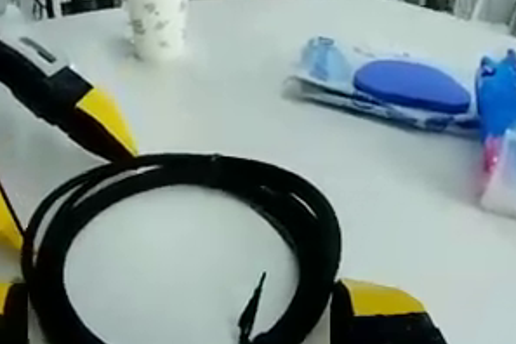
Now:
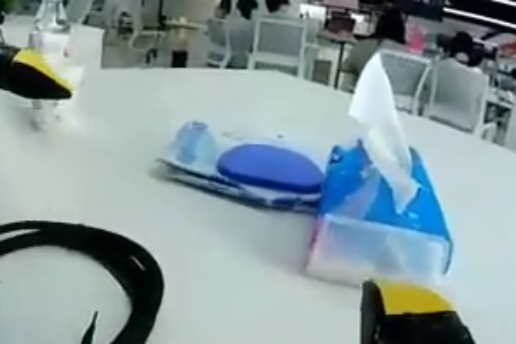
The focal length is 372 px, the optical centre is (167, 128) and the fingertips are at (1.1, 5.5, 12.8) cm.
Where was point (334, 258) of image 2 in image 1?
[512, 183]
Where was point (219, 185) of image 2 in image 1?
[363, 103]
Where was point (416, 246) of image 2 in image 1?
out of view
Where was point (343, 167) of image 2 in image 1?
[497, 81]
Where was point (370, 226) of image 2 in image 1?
out of view
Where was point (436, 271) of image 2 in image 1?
out of view
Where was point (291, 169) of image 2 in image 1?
[433, 86]
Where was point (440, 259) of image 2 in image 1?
out of view
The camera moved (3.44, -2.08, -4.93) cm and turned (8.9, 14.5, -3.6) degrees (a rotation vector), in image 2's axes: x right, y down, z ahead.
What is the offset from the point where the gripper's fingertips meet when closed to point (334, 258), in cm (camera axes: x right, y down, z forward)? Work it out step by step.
Match in image 1: (512, 183)
Lens distortion: too large to triangulate
Depth ≈ 21.4 cm
Right of the camera ≈ 10.9 cm
Down from the camera ≈ 8.4 cm
From the fingertips = (right, down, depth) − fingertips = (10.9, 8.4, 21.4) − (1.1, 5.5, 12.8) = (9.8, 2.9, 8.6) cm
Between the fingers? no
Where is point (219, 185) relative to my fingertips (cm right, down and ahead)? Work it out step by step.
Match in image 1: (363, 103)
Lens distortion: too large to triangulate
Depth ≈ 33.2 cm
Right of the camera ≈ 4.8 cm
Down from the camera ≈ 5.1 cm
From the fingertips = (right, down, depth) − fingertips = (4.8, 5.1, 33.2) − (1.1, 5.5, 12.8) = (3.7, -0.4, 20.4) cm
Between the fingers? no
